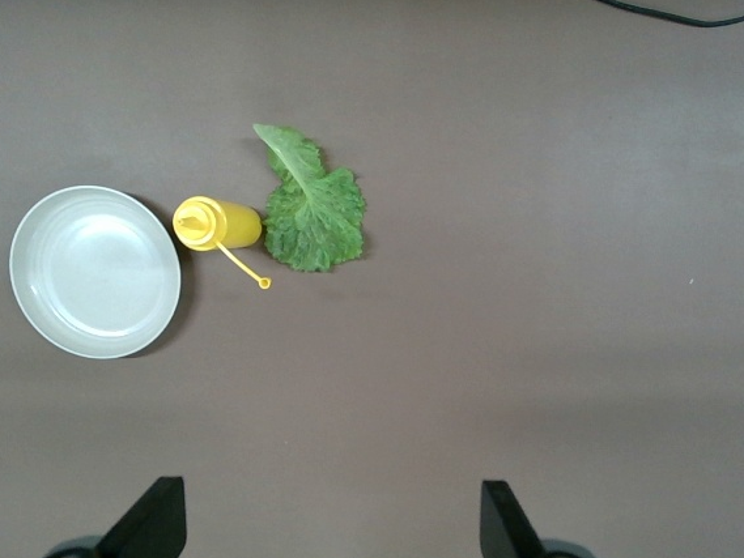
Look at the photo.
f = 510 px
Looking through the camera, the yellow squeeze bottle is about 43 cm away.
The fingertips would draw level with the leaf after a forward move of 41 cm.
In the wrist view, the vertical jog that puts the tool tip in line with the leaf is 12 cm up.
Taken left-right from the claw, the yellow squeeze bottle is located 13 cm to the left.
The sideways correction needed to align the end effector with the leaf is 4 cm to the left.
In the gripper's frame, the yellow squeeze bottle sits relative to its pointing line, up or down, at 10 cm up.
